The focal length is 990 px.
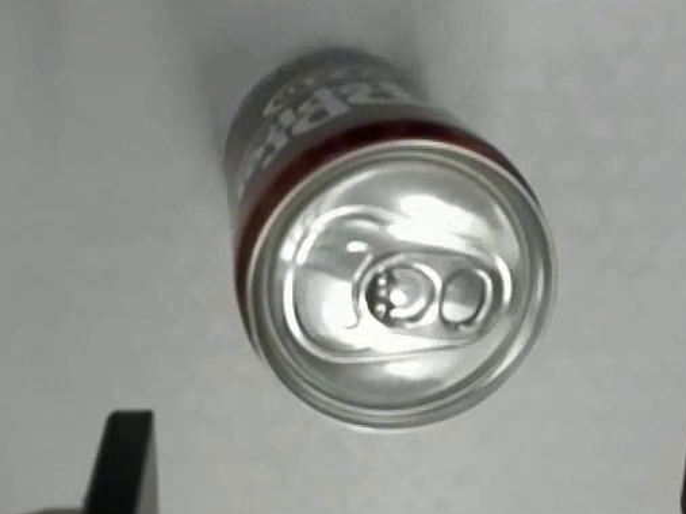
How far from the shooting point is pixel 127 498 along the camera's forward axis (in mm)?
124

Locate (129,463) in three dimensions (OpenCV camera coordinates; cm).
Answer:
(-3.0, 2.9, 13.3)

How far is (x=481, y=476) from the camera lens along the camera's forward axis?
30.9cm

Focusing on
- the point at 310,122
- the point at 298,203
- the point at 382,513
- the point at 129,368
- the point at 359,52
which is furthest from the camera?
the point at 382,513

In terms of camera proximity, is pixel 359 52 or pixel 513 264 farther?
pixel 359 52

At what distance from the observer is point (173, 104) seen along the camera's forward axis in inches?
10.31

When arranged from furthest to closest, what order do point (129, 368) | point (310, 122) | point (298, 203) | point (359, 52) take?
point (129, 368) → point (359, 52) → point (310, 122) → point (298, 203)

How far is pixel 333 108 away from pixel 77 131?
9.6 centimetres

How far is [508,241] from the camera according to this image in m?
0.174

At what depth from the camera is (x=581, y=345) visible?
11.74 inches

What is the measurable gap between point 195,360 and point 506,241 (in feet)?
0.446

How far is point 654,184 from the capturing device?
0.935 feet

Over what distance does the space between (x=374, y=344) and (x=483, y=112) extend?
114mm

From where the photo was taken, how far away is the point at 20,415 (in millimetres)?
284

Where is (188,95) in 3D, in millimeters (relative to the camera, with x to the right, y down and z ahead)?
(-41, -43, 262)

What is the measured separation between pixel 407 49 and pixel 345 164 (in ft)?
0.349

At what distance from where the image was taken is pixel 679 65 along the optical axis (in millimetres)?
275

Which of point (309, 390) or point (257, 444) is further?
point (257, 444)

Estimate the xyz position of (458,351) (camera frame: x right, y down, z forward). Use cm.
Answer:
(2.0, 1.7, 18.0)

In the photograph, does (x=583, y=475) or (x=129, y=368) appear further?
(x=583, y=475)

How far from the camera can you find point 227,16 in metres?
0.257

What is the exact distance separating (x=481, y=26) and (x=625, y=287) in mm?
87

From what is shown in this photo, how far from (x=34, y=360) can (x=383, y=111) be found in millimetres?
148
